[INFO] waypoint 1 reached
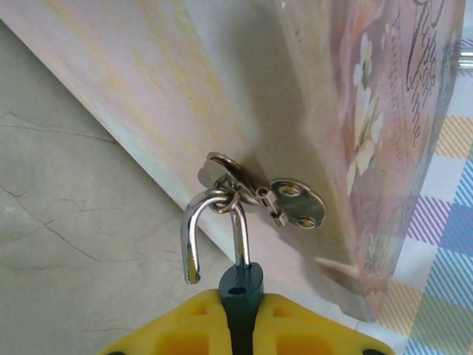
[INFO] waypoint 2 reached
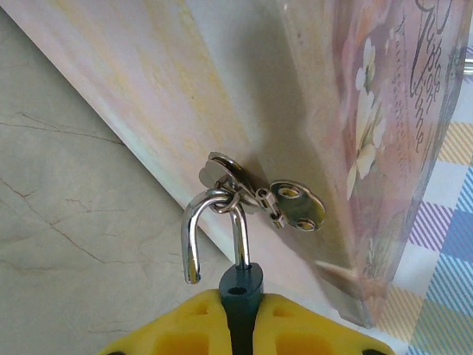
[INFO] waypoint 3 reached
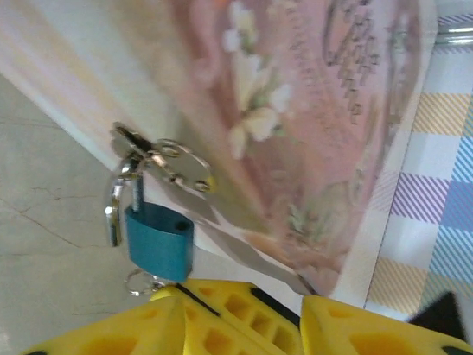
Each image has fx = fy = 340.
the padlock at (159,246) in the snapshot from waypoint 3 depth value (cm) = 11.1
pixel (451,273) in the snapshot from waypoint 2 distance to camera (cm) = 59.9
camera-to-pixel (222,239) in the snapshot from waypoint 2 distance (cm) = 16.9
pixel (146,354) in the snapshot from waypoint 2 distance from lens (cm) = 6.1
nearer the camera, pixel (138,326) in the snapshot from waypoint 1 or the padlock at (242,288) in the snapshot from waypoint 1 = padlock at (242,288) in the snapshot from waypoint 1
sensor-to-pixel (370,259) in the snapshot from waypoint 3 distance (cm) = 56.0
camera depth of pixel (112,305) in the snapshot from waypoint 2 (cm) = 15.1
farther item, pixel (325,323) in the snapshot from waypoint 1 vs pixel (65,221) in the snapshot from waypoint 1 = pixel (65,221) in the snapshot from waypoint 1
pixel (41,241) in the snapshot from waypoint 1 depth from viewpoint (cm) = 12.1
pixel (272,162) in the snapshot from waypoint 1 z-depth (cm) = 8.0
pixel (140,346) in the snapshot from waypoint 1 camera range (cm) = 6.4
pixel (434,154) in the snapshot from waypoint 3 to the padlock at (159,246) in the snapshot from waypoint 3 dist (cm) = 69.1
